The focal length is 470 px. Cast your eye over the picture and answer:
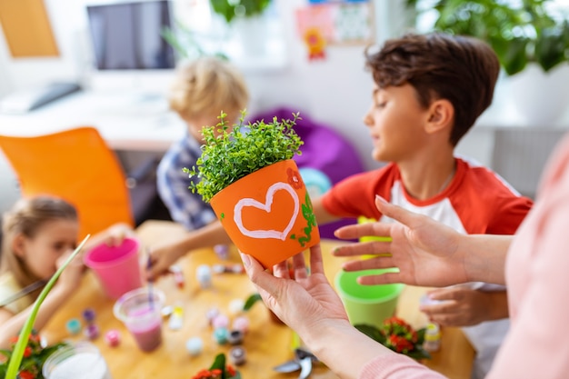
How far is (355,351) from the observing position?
0.65m

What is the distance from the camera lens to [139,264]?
1.23 meters

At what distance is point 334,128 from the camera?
2.62 metres

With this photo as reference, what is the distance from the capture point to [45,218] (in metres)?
1.36

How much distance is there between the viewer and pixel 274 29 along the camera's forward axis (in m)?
2.74

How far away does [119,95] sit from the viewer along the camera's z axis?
9.91ft

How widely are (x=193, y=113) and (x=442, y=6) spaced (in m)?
1.22

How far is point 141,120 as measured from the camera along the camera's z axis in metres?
2.59

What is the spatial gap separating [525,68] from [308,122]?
3.54ft

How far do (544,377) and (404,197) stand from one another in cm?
84

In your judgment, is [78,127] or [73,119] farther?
[73,119]

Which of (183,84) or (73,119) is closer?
(183,84)

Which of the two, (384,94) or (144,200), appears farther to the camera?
(144,200)

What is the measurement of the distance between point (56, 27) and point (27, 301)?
2.67 meters

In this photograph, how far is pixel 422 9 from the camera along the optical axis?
2207mm

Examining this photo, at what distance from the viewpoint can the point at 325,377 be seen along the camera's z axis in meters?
0.88

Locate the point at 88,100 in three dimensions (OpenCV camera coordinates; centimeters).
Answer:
(-124, -56, 300)

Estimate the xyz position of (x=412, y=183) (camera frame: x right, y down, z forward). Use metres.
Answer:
(0.32, -0.02, 1.19)

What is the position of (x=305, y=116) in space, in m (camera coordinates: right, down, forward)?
(0.12, -0.41, 2.67)

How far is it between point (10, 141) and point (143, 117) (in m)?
1.01

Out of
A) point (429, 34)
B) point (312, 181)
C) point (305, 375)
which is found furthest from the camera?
point (312, 181)

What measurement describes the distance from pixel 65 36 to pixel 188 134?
203 centimetres

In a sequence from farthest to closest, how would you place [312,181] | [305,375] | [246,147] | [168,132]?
[168,132] > [312,181] > [305,375] > [246,147]
